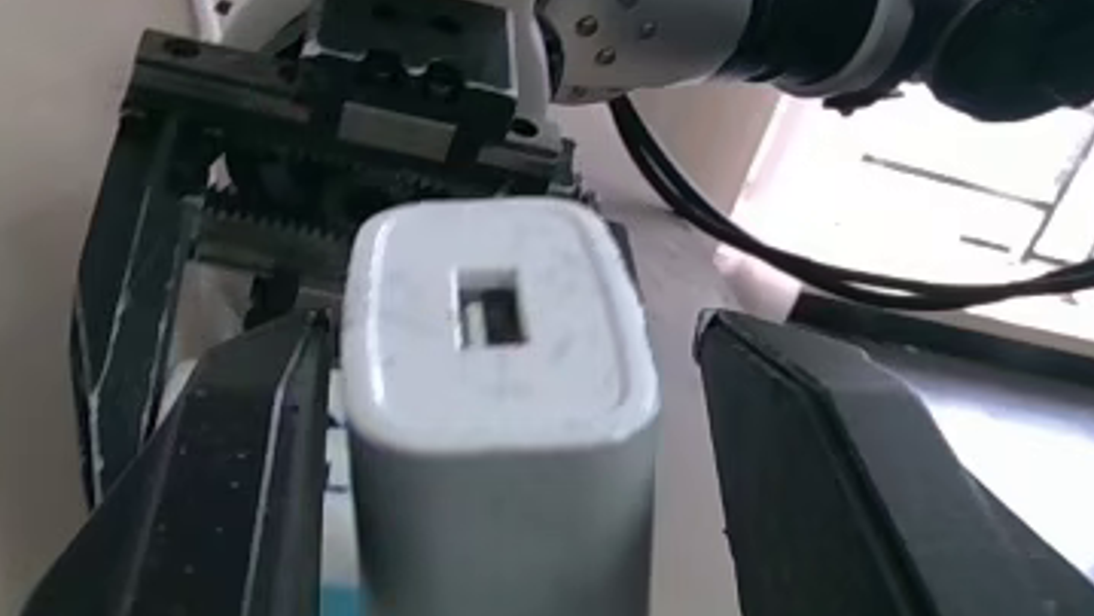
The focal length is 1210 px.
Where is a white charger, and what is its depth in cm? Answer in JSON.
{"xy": [501, 388], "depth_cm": 9.2}
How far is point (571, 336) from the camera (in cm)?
9.9
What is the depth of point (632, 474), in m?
0.09
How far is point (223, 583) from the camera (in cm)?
6.5
